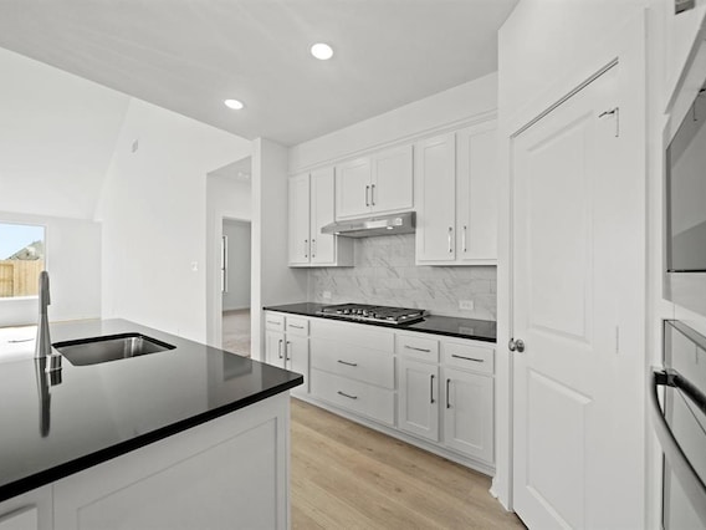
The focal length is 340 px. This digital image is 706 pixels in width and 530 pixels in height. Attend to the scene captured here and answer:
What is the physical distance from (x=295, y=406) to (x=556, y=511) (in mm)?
2328

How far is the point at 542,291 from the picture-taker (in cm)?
154

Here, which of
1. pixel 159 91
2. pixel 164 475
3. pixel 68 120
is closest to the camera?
pixel 164 475

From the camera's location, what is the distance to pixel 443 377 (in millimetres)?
2317

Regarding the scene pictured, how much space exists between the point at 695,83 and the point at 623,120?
2.42 feet

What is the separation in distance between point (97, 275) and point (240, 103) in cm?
800

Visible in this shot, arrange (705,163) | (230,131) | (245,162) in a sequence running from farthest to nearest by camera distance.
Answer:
(245,162) > (230,131) > (705,163)

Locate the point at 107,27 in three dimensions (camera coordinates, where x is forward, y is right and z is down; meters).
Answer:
(2.08, -1.44, -1.39)

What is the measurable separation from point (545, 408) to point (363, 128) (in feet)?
9.00

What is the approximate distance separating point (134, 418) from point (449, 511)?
168 cm

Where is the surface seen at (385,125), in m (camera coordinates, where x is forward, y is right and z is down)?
(3.10, 0.31, -1.27)

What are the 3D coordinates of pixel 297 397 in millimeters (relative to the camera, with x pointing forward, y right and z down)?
(3434, -540, 1317)

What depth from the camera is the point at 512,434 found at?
177 centimetres

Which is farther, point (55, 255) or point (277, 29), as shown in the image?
point (55, 255)

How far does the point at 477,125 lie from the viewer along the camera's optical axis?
2496 mm

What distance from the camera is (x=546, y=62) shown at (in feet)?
5.01

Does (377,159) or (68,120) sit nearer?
(377,159)

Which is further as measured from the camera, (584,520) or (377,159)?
(377,159)

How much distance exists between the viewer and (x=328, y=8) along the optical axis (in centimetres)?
189

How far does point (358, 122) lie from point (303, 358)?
2.33 meters

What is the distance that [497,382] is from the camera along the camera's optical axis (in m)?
1.88

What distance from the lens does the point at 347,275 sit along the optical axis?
377cm

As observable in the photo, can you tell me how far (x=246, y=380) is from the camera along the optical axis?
4.12 feet
